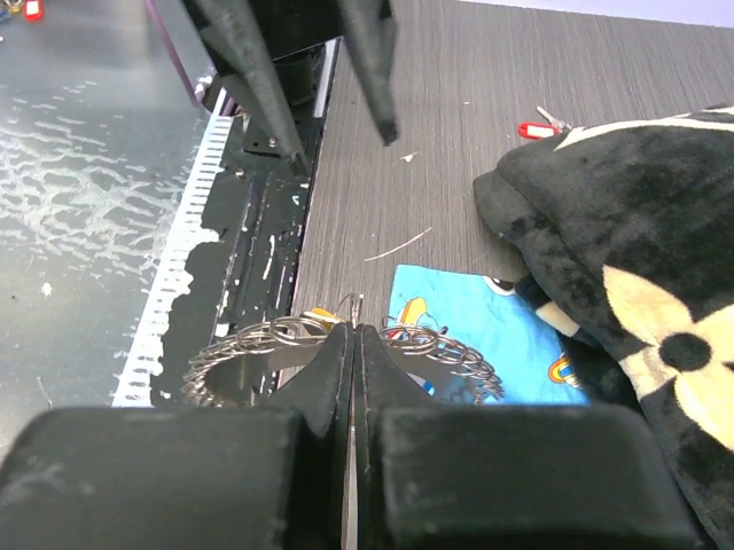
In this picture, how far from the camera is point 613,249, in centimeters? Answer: 31.9 centimeters.
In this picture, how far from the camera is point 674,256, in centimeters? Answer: 28.6 centimeters.
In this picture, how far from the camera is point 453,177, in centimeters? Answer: 49.9 centimeters.
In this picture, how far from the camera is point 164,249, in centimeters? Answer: 43.5 centimeters.
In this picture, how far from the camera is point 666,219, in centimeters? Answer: 29.2 centimeters.
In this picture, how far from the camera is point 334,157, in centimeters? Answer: 50.6 centimeters.
